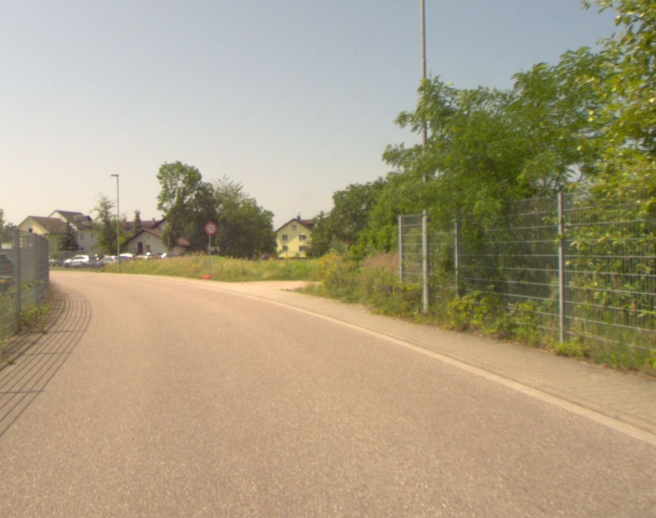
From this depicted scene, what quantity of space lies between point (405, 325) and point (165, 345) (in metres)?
4.75

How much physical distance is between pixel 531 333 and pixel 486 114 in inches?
134

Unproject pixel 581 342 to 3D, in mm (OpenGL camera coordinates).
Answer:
(3078, -1059, -7859)

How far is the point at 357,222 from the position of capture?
80156 millimetres

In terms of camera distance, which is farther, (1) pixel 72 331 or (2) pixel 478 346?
(1) pixel 72 331

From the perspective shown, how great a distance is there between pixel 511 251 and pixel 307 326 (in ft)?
13.3

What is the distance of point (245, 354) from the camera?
8.67 meters

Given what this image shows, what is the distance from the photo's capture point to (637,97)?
7299 mm

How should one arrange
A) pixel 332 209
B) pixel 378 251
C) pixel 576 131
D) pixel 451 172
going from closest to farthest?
pixel 451 172 < pixel 576 131 < pixel 378 251 < pixel 332 209

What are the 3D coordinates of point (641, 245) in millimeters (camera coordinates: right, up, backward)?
(3239, 151, -6770)

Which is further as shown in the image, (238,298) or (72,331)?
(238,298)

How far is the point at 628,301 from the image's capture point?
7.30 m

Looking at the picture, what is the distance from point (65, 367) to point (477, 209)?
6.93 m

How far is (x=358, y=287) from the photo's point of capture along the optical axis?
1522 centimetres

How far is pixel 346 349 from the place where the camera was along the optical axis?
30.0 ft

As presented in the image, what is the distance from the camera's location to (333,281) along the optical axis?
1626 cm

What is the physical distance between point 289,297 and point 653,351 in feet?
39.0

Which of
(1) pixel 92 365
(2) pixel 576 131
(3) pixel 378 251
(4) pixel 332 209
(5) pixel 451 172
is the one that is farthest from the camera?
(4) pixel 332 209

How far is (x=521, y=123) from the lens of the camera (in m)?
9.22

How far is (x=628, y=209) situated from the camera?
7185 millimetres

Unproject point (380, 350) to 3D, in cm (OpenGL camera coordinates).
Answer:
(70, -145, -909)

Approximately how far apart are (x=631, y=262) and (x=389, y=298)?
228 inches

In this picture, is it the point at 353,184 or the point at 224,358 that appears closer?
the point at 224,358
